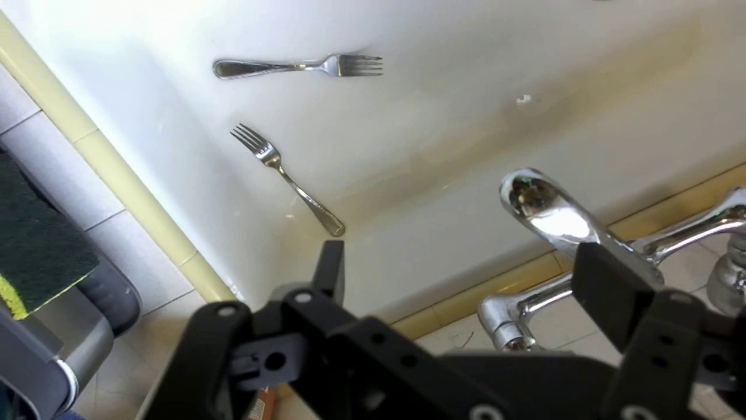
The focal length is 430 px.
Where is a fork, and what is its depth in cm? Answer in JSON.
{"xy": [247, 136], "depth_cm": 56.4}
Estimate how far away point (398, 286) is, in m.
0.54
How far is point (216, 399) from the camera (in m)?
0.08
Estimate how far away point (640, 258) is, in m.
0.28
